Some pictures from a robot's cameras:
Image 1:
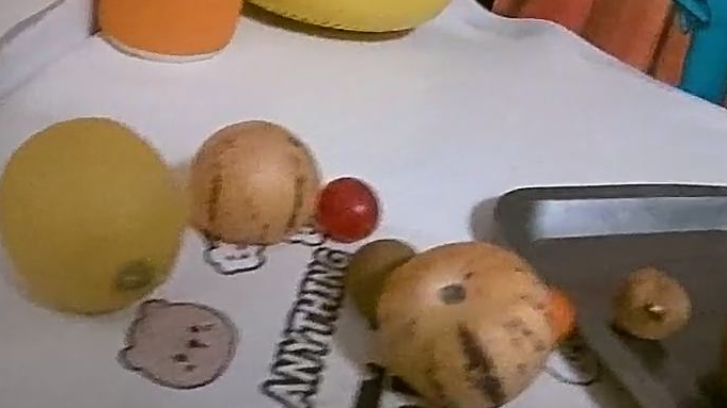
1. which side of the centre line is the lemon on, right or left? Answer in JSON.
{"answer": "left"}
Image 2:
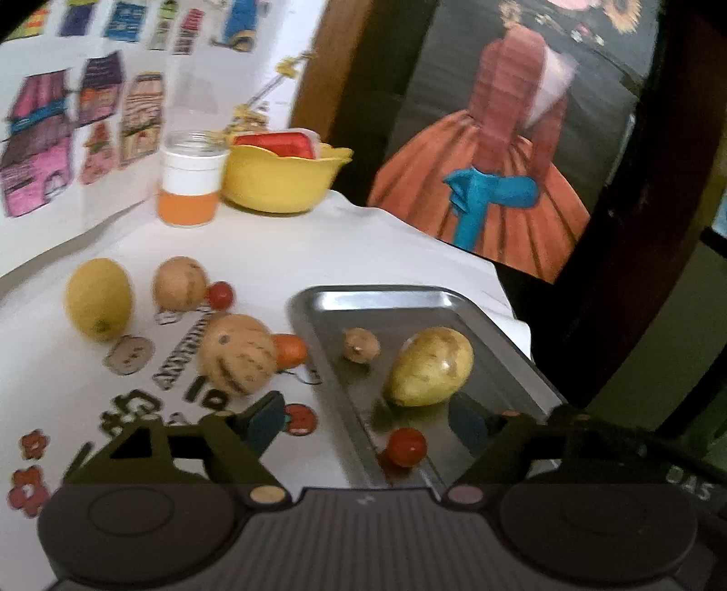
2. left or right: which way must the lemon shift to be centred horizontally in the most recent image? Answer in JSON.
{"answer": "right"}
